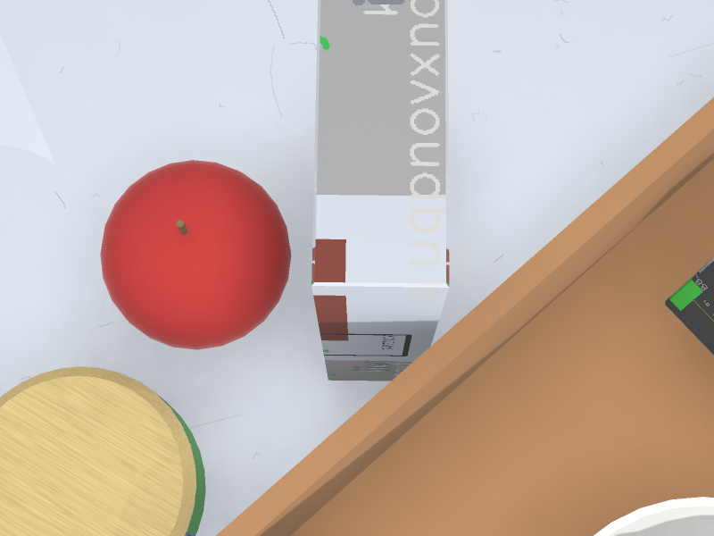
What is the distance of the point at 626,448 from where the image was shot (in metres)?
0.45

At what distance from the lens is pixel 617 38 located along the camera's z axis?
1.631 feet

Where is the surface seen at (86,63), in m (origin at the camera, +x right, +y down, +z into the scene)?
(-0.111, -0.084, 0.495)

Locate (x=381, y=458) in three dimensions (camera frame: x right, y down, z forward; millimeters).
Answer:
(9, 72, 454)

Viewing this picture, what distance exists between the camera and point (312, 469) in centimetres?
33.7

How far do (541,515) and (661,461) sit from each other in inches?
1.97

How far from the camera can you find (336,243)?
30.9 cm

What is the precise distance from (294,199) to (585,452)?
0.15 meters

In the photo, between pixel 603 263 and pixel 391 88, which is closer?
pixel 391 88

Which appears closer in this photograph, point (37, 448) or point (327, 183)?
point (327, 183)

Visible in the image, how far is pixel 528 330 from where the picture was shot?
1.526 ft

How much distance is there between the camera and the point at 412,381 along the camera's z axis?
34.3 cm

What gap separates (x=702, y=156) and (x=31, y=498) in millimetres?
264

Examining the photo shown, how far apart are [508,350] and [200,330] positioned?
121 mm

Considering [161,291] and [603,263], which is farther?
[603,263]

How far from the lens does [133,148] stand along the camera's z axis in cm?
48.6

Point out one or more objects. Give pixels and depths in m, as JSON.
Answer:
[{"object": "box", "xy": [380, 183], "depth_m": 0.313}]

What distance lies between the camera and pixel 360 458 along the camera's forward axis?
1.279ft
